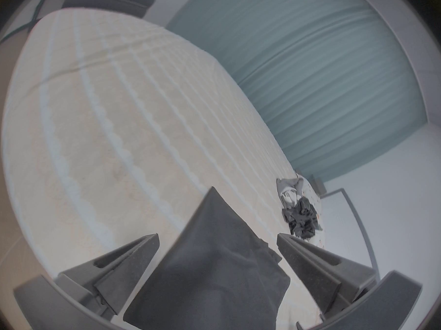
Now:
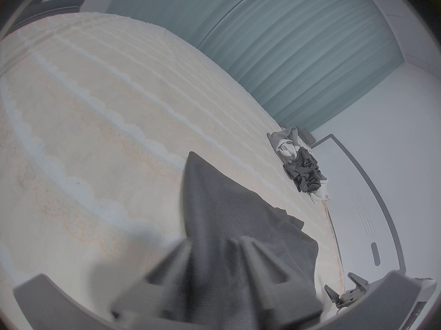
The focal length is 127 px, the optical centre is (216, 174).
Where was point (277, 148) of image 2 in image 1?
[281, 193]
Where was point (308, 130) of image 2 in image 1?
[321, 180]
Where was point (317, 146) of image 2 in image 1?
[327, 197]
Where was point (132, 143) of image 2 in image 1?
[182, 172]
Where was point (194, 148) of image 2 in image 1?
[215, 184]
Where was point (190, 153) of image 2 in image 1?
[211, 187]
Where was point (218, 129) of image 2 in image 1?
[234, 171]
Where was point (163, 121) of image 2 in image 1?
[200, 161]
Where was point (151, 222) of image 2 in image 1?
[182, 219]
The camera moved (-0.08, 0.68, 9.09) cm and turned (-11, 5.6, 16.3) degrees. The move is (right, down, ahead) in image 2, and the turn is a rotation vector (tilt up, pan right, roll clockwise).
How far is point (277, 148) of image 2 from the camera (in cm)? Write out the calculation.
Match in image 1: (281, 193)
Lens distortion: too large to triangulate
Depth by eye: about 44.6 cm
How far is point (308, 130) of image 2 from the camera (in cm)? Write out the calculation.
Match in image 1: (321, 180)
Lens distortion: too large to triangulate
Depth by eye: about 144.2 cm
